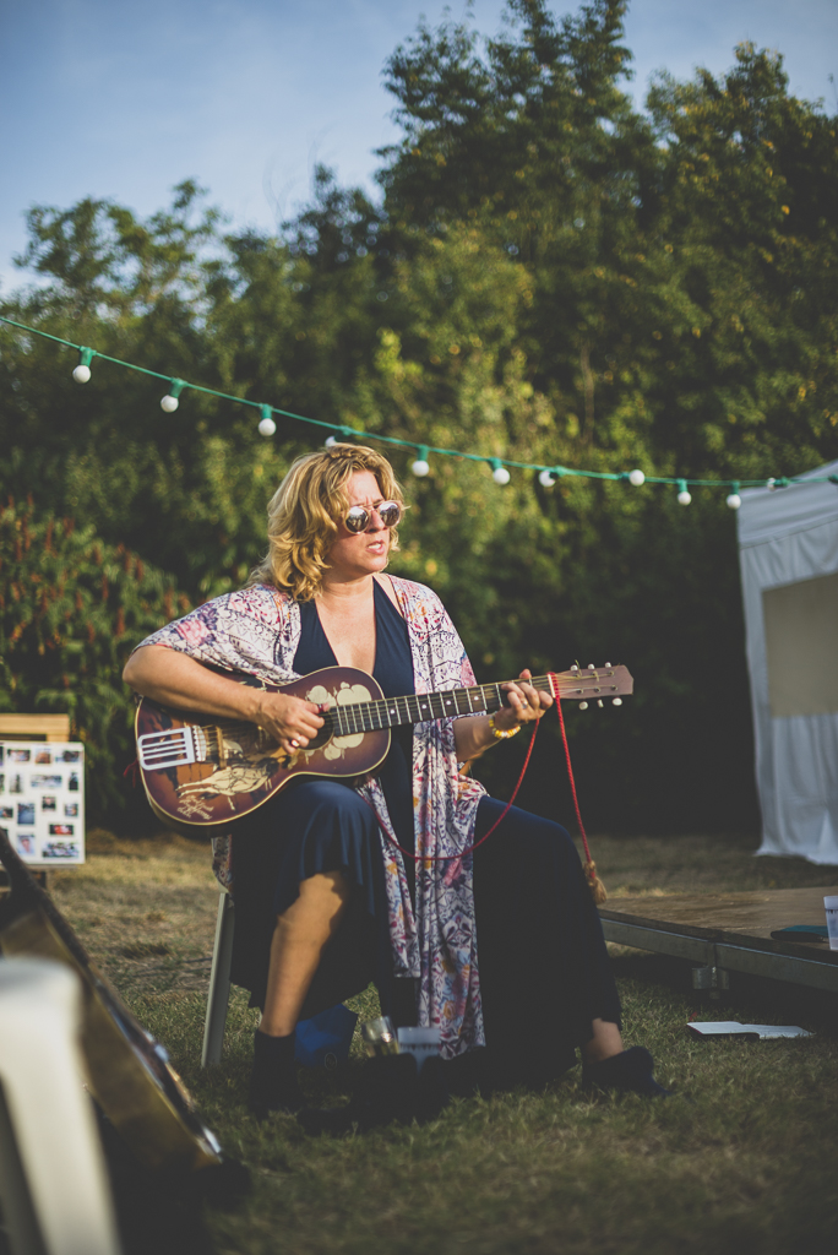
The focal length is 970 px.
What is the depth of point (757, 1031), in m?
2.510
